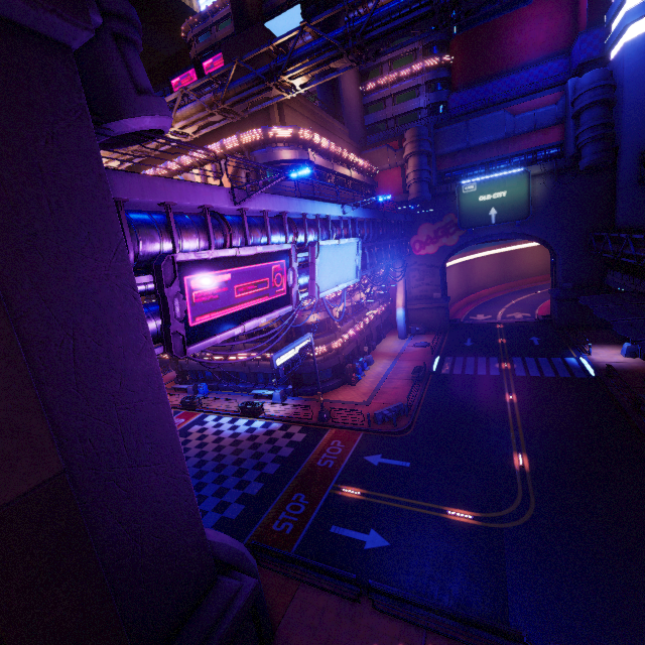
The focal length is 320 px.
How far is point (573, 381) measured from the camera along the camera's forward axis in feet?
85.4

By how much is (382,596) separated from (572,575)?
718cm

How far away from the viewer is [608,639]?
1017 centimetres

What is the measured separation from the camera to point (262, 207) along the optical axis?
13.5 m

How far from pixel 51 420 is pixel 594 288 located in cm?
4702

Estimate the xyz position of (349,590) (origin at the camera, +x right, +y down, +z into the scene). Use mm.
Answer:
(1049, 10514, 12672)

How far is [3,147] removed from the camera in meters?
5.39

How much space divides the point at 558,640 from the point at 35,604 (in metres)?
14.4

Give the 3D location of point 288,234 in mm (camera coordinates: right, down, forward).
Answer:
(-1627, -4249, 15539)

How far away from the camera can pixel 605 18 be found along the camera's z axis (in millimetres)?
34094

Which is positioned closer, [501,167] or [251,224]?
[251,224]

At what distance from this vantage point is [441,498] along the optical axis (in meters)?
16.6

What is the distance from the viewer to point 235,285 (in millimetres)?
11680

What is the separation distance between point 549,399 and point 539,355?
9.58 m

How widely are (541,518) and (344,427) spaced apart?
12.8 metres

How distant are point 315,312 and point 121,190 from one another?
862 inches

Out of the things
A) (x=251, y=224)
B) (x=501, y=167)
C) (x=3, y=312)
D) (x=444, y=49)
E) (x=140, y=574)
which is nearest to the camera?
(x=3, y=312)

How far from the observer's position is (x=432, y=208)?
4081 cm

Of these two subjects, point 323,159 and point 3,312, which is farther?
point 323,159

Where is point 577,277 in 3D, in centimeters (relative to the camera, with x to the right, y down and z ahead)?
(2909, -511, 3672)

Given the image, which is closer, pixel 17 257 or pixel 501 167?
pixel 17 257

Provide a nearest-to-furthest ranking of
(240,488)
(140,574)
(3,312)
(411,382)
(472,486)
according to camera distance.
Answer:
1. (3,312)
2. (140,574)
3. (472,486)
4. (240,488)
5. (411,382)

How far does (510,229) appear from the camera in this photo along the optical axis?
38.3 metres
